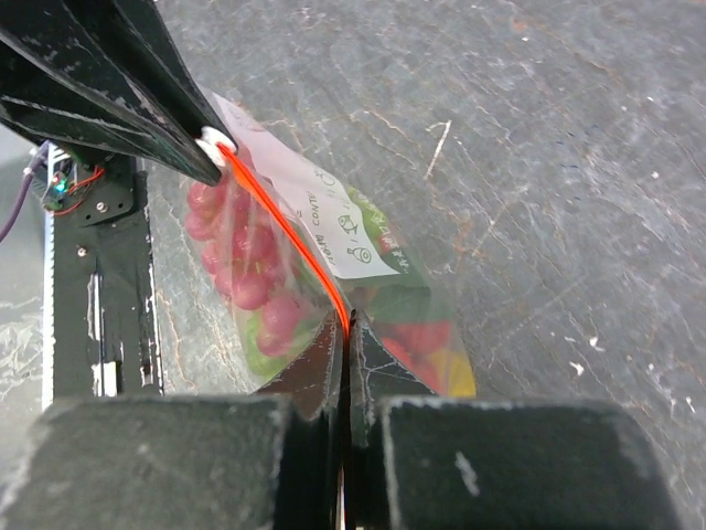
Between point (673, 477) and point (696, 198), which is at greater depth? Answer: point (696, 198)
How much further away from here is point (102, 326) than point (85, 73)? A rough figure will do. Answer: Approximately 30 centimetres.
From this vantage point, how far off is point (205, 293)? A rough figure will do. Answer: It's roughly 42 centimetres from the lens.
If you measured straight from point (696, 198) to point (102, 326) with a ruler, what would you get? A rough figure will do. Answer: Around 55 centimetres, point to point.
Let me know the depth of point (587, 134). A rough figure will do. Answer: Maybe 39 centimetres.
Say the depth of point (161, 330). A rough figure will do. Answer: Looks like 41 centimetres.
